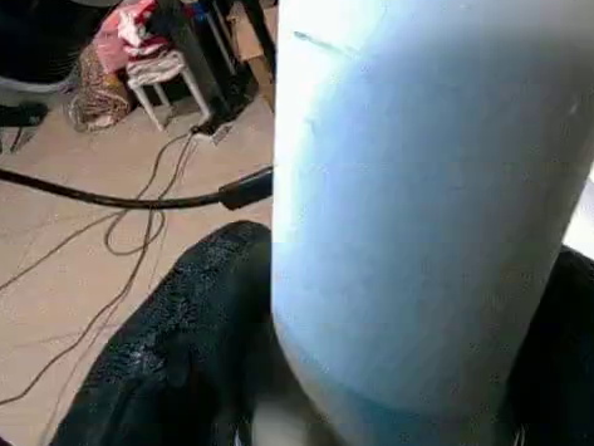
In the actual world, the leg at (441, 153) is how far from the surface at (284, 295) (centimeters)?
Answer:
3 cm
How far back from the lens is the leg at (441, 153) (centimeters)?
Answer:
5 cm
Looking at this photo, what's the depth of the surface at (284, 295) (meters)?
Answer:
0.07 m
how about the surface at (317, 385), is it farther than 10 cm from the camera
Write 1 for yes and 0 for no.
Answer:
0
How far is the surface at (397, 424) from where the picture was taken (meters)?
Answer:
0.07 m
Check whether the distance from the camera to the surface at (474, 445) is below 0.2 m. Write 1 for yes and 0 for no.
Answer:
1
